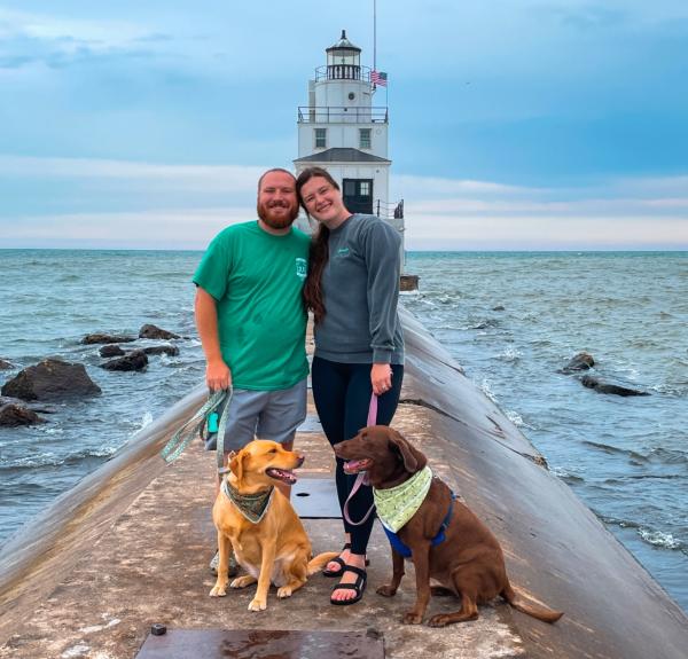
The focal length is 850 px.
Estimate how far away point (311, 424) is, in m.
8.336
